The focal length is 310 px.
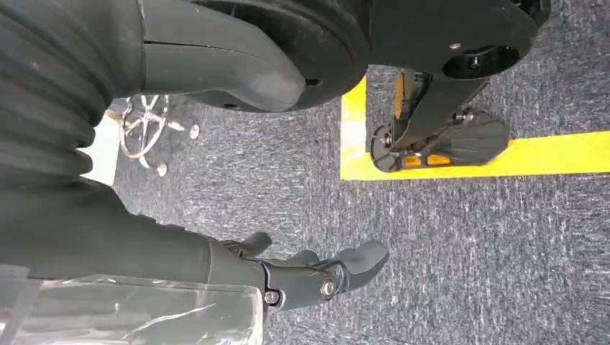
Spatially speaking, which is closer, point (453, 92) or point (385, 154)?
point (453, 92)

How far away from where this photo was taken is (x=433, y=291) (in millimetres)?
552

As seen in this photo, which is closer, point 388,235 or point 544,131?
point 544,131

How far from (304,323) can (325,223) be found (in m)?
0.234

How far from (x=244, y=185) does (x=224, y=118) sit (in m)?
0.230

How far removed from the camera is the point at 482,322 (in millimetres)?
502

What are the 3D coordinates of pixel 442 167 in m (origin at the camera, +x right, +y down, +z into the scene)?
(0.247, -0.014, 0.560)

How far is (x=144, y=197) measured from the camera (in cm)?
114.2

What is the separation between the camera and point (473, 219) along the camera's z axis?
1.725 feet

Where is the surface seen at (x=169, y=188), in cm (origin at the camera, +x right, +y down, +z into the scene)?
(-46.4, 4.7, 105.9)

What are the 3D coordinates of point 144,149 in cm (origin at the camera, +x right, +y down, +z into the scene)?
(-59.5, -9.6, 114.8)

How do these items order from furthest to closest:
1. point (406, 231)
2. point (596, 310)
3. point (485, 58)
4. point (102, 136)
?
1. point (102, 136)
2. point (406, 231)
3. point (596, 310)
4. point (485, 58)

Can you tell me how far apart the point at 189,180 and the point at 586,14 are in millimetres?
994

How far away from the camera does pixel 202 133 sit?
0.986 meters

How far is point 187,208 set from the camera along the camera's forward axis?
99.6 centimetres

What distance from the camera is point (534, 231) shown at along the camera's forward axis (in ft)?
1.558

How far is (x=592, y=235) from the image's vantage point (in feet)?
1.434

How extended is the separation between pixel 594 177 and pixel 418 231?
266mm

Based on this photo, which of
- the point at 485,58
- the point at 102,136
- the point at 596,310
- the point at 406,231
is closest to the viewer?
the point at 485,58

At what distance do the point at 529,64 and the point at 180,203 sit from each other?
967mm

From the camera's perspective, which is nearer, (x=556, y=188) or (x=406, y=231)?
(x=556, y=188)

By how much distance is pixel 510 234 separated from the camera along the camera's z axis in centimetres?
49.3

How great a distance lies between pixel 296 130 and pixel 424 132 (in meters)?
0.413
